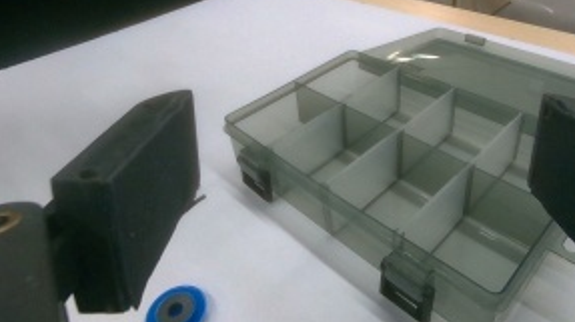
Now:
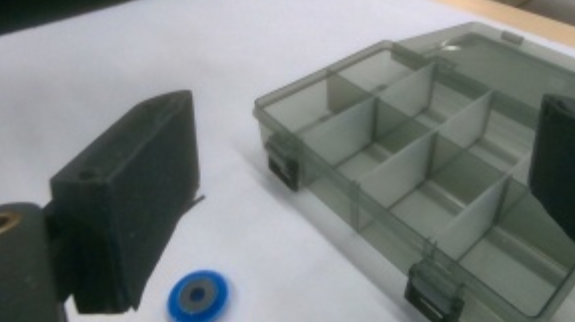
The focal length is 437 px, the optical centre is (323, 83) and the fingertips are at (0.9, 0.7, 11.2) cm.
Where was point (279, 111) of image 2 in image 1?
[250, 125]
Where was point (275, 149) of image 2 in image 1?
[247, 161]
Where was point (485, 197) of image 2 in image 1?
[450, 187]
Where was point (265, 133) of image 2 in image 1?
[237, 147]
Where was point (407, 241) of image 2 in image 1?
[378, 236]
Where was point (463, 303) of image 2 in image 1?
[434, 289]
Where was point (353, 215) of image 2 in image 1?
[326, 218]
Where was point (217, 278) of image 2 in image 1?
[195, 292]
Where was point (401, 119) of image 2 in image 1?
[371, 123]
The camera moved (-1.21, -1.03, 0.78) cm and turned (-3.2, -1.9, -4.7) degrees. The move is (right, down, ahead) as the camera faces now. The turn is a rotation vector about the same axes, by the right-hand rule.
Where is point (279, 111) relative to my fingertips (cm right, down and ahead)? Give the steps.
Same point in image 1: (250, 125)
Lens distortion: small
Without the rotation = (250, 125) rotated by (3.2, 1.9, 4.7) degrees = (263, 95)
Shift in x = 263 - 279 = -16 px
Pixels from centre = 263 - 323 = -60 px
Depth = (focal length × move right - pixels from centre × move ahead) / shift = (437 × (-1.21) - (-60) × 0.78) / (-16) = (-528.77 - (-46.8)) / (-16) = -481.97 / (-16) = 30.1 cm
Right of the camera = (x - centre x) × depth / focal length = (279 - 323) × 30.1 / 437 = -3.0 cm
Down from the camera = (y - centre y) × depth / focal length = (111 - 83) × 30.1 / 437 = 1.9 cm
Offset = (right, down, depth) - fingertips = (-3.0, 1.9, 30.1) - (0.9, 0.7, 11.2) = (-3.9, 1.2, 18.9) cm
If I closed now, would that point be between the fingertips? no
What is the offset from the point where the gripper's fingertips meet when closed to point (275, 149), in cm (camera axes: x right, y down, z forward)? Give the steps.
Same point in image 1: (247, 161)
Lens distortion: small
Without the rotation = (247, 161) rotated by (3.2, 1.9, 4.7) degrees = (257, 130)
Shift in y = 130 - 149 = -19 px
Pixels from centre = 130 - 83 = 47 px
Depth = (focal length × move down - pixels from centre × move ahead) / shift = (437 × (-1.03) - 47 × 0.78) / (-19) = (-450.11 - 36.66) / (-19) = -486.77 / (-19) = 25.6 cm
Right of the camera = (x - centre x) × depth / focal length = (275 - 323) × 25.6 / 437 = -2.8 cm
Down from the camera = (y - centre y) × depth / focal length = (149 - 83) × 25.6 / 437 = 3.9 cm
Offset = (right, down, depth) - fingertips = (-2.8, 3.9, 25.6) - (0.9, 0.7, 11.2) = (-3.7, 3.2, 14.4) cm
If I closed now, would that point be between the fingertips? no
